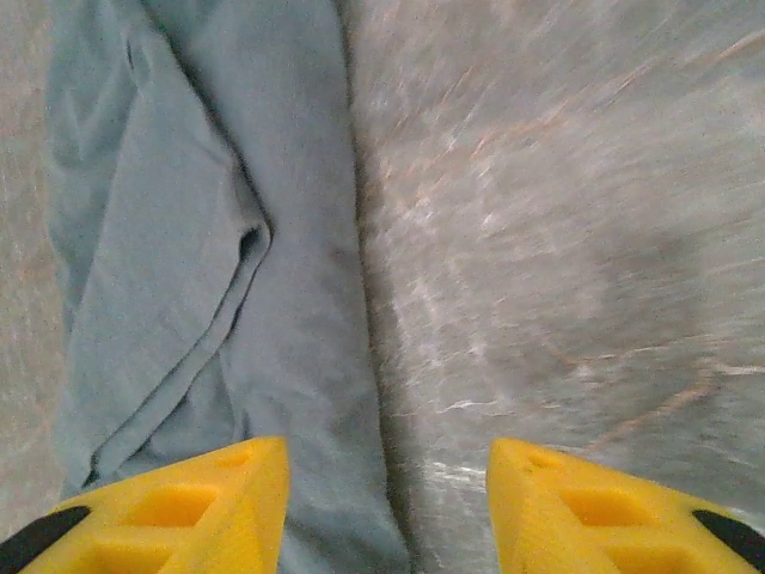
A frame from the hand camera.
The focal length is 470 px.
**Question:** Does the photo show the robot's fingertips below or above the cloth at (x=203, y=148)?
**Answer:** below

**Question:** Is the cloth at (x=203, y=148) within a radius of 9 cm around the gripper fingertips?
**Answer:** no

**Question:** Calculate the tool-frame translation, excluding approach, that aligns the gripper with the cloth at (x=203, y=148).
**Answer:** 7.4 cm to the left, 3.9 cm up

